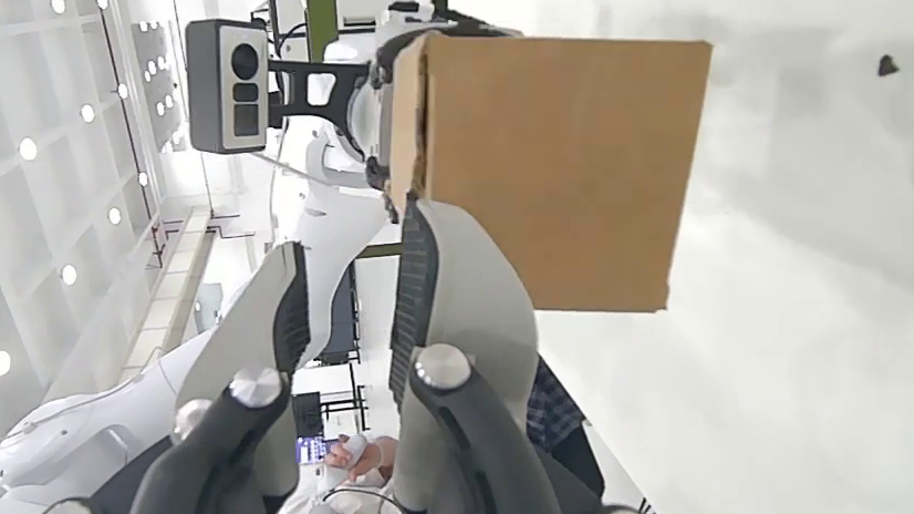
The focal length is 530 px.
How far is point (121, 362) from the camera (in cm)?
579.5
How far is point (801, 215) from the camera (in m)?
0.226
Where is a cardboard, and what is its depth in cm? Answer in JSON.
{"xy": [568, 144], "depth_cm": 16.2}
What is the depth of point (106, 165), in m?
6.191
